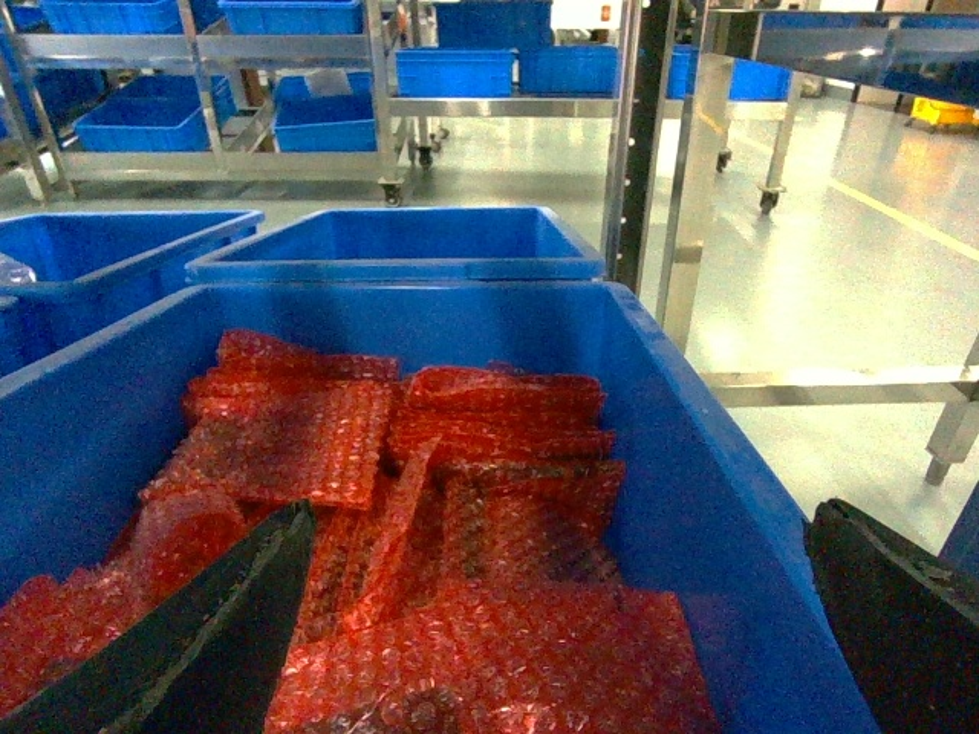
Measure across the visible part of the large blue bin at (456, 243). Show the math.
Physical span ≈ 34.6 cm
Endpoints: (231, 246), (586, 242)
Apparent span = √((586 − 231)² + (246 − 242)²) = 355 px
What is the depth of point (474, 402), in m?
0.410
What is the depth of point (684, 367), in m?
0.323
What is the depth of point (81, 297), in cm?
50.0
